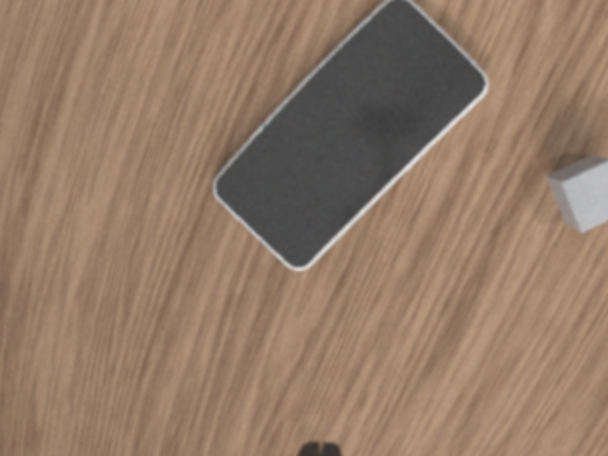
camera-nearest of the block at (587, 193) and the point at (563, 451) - the block at (587, 193)
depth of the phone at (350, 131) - 28.1cm
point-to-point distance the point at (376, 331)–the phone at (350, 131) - 11.3cm
